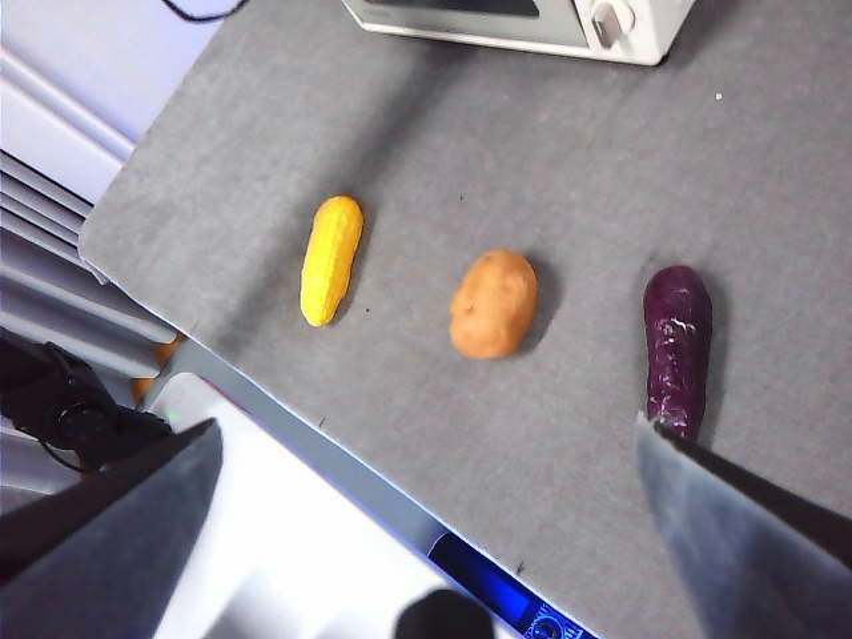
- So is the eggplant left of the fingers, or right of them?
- In this image, the eggplant sits on the gripper's right.
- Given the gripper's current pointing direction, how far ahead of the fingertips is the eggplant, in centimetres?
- Counting only the direction the gripper points, the eggplant is ahead of the jaw tips by 26.3 cm.
